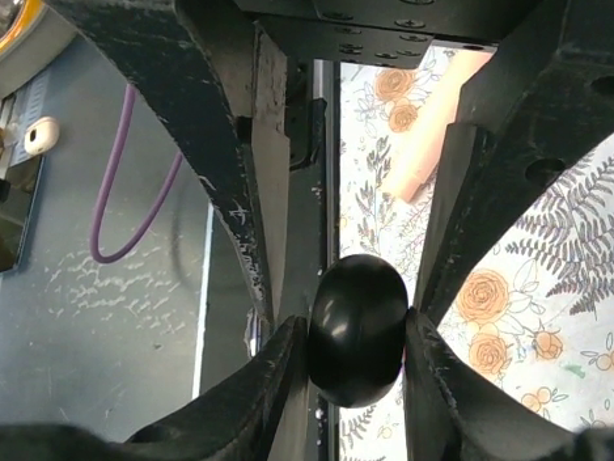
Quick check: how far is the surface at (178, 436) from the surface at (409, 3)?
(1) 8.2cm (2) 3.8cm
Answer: (1) 8.2cm
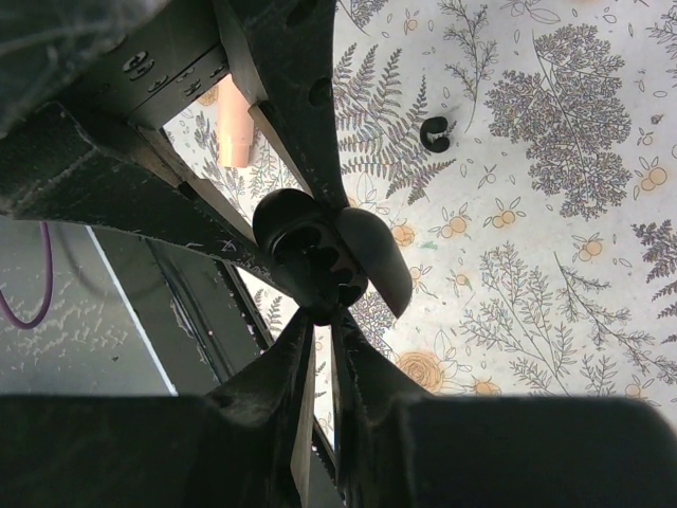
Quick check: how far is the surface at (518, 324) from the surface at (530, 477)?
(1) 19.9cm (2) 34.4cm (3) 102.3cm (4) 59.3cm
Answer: (2) 34.4cm
